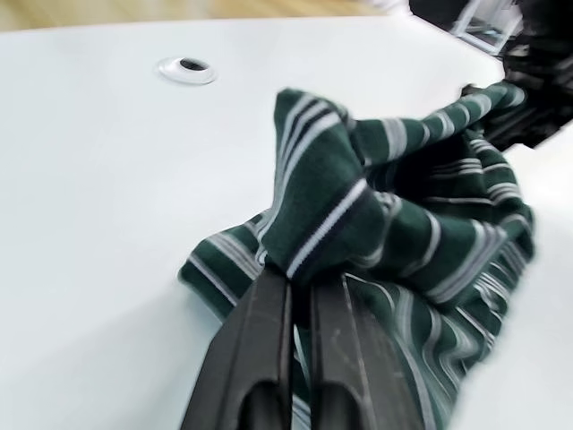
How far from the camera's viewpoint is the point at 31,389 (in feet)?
0.362

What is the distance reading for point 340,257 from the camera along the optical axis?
0.074 meters

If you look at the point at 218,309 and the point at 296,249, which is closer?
the point at 296,249

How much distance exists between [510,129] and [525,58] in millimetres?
43

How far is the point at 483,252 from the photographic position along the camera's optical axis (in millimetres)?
101

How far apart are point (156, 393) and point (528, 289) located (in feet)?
0.830

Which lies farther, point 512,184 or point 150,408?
point 512,184

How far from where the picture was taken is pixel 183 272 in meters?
0.133

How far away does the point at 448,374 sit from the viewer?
13.2cm

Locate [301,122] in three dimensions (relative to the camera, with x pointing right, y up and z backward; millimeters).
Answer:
(2, 29, -72)

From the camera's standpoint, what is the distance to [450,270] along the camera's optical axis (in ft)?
0.326

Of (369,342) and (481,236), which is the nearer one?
(369,342)

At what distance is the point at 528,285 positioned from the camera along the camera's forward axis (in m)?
0.205

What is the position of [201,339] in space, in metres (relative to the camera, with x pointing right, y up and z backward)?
(-0.046, -0.054, -0.137)

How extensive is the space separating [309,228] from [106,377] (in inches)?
4.61

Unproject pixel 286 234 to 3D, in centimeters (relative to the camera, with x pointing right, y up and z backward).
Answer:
(-0.2, 0.0, -7.5)

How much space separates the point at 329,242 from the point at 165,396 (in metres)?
0.106

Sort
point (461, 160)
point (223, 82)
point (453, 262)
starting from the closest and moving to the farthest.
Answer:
point (453, 262), point (461, 160), point (223, 82)

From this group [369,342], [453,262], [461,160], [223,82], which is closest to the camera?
[369,342]

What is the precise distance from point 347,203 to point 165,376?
0.380ft

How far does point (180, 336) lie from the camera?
13.5 cm

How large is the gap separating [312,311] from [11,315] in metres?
0.149

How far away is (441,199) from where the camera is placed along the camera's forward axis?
144mm
